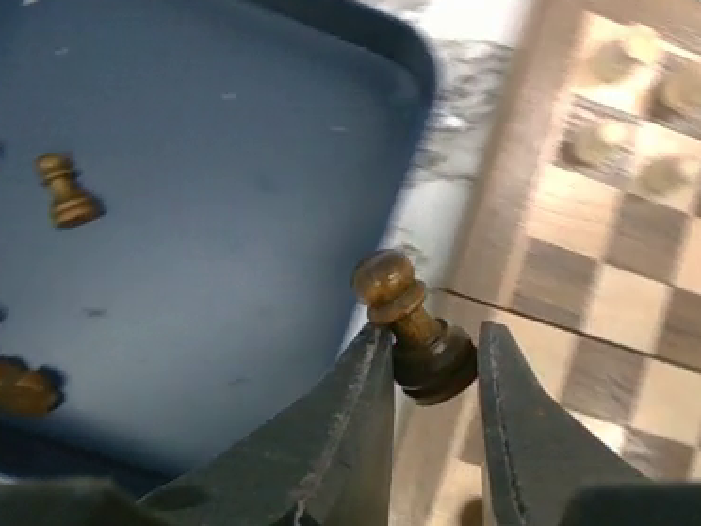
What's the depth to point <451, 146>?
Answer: 0.332 metres
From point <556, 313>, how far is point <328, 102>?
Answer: 0.123 metres
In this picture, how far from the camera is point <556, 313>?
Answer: 0.307 metres
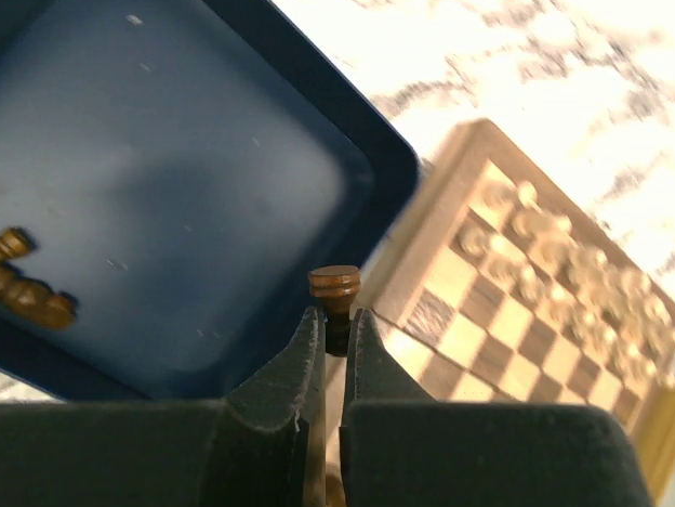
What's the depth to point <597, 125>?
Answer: 0.362 metres
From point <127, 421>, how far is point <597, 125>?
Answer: 0.413 metres
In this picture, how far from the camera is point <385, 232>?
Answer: 0.244 metres
